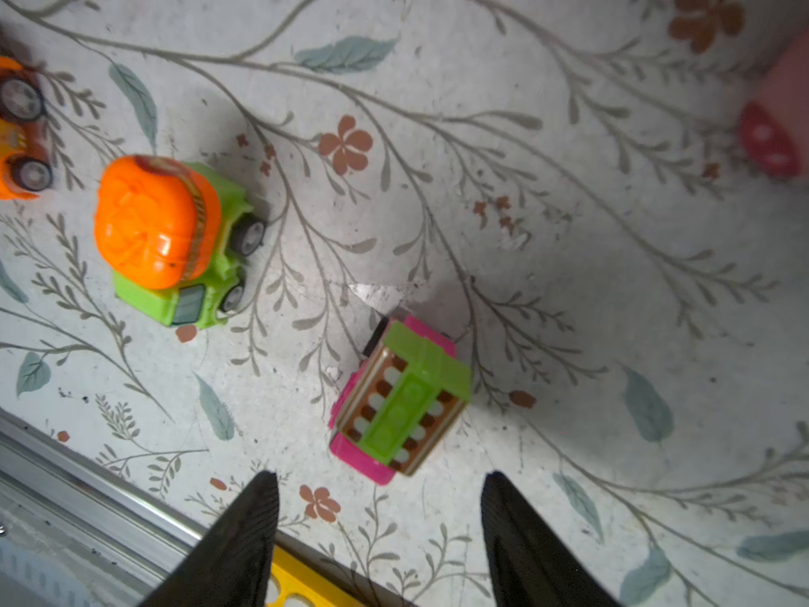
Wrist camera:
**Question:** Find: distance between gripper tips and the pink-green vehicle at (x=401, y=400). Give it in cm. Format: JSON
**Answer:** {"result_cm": 3.0}

